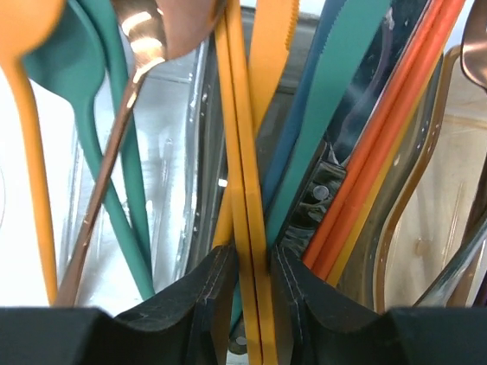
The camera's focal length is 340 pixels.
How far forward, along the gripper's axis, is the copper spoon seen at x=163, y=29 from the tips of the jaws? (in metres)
Approximately 0.02 metres

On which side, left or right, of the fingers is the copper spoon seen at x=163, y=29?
Left

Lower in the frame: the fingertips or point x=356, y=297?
Point x=356, y=297

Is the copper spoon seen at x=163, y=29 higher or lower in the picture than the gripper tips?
Higher

